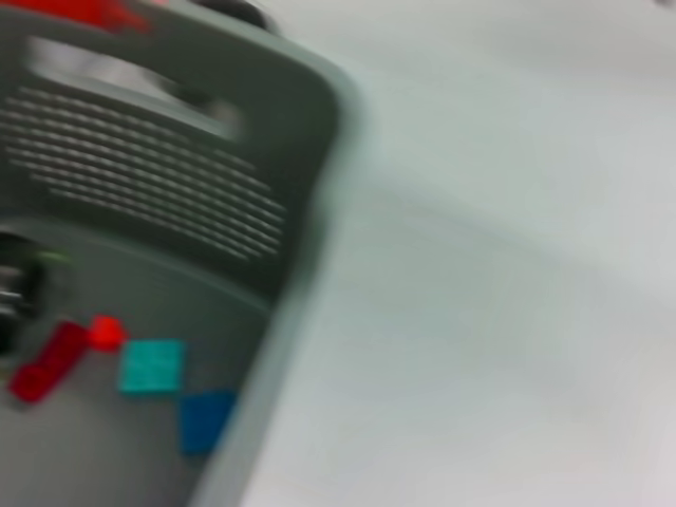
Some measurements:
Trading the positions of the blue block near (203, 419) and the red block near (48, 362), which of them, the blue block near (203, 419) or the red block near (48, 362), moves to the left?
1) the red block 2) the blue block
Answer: 2) the blue block
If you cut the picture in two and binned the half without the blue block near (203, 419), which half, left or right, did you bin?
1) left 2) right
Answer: 2) right
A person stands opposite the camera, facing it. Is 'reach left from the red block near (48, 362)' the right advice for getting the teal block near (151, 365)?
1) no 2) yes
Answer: 2) yes
